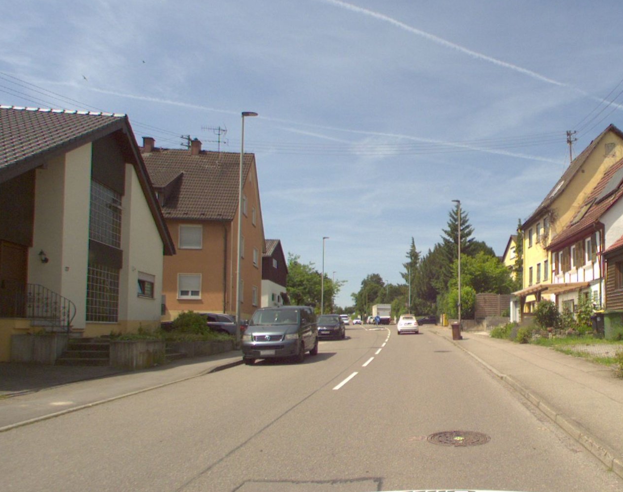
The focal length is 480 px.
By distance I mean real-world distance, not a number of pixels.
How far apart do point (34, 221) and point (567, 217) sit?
23.4 meters

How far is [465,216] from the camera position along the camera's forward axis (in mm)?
50399

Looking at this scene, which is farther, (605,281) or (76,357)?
(605,281)

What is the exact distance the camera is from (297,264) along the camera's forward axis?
58901 mm

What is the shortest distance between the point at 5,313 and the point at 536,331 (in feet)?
55.7

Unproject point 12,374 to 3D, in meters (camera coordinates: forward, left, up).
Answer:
(12.19, 6.33, -2.90)

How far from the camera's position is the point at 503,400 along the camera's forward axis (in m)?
7.44

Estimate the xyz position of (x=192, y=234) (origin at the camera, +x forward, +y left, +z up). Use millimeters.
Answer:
(29962, 6257, 457)

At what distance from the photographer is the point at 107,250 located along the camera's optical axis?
1916 cm

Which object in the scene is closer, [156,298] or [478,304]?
[156,298]

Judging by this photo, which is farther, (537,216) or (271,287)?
(271,287)

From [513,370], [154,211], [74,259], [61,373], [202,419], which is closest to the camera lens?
[202,419]

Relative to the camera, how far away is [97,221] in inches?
743

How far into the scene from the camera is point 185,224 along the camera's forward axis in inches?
1182

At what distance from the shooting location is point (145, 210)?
22176 millimetres

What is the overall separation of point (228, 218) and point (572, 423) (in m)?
25.6

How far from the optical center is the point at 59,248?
1644 centimetres

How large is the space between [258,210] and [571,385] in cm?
3197

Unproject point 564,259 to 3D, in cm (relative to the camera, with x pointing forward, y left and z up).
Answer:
(2201, -1278, -52)

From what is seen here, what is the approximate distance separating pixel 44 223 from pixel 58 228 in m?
0.37

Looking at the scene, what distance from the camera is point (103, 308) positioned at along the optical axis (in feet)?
62.4

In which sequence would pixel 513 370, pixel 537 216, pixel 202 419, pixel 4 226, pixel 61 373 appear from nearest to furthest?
pixel 202 419 → pixel 513 370 → pixel 61 373 → pixel 4 226 → pixel 537 216

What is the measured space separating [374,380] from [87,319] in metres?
11.2
